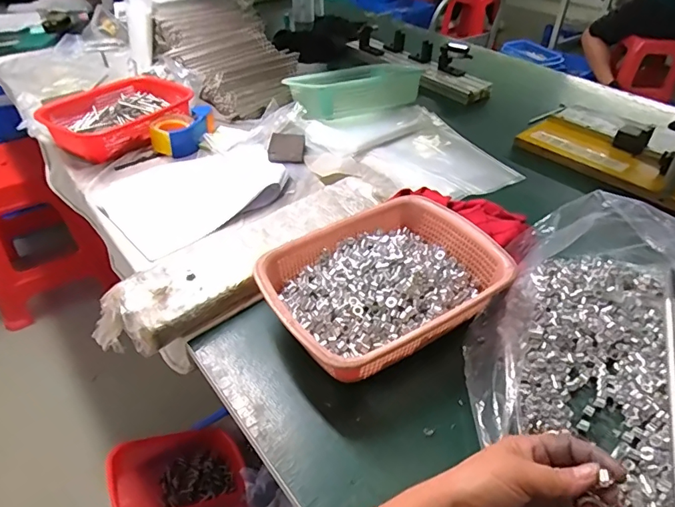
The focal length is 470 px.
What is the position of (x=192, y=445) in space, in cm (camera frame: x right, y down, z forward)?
(-34.8, 46.2, 113.2)

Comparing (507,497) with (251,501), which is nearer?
(507,497)

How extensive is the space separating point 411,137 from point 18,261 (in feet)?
4.656

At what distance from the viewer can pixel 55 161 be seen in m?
0.986

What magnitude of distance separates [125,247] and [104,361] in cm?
71.7

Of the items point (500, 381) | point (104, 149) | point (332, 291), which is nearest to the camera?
point (500, 381)

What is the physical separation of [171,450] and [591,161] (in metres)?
1.106

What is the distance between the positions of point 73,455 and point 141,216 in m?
0.905

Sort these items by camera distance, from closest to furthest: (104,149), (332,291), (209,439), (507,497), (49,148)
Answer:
(507,497), (332,291), (104,149), (49,148), (209,439)

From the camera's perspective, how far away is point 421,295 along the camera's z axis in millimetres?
588

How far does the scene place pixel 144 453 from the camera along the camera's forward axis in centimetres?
108.2

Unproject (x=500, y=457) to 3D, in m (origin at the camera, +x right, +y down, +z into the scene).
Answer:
(0.127, 0.159, 0.368)

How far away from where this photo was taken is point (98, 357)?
1.393 meters

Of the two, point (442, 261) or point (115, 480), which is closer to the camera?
point (442, 261)

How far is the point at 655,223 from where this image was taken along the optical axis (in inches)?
20.78

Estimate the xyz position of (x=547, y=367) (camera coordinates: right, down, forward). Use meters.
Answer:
(0.246, 0.134, 0.551)

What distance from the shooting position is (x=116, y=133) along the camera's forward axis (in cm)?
91.0

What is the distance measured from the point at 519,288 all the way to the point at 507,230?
3.67 inches

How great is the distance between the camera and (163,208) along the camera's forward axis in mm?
967

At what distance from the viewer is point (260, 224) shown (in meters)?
0.711

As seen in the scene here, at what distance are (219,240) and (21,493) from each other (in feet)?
3.906

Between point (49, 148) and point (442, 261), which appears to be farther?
point (49, 148)

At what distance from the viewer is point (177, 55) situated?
1.174 m
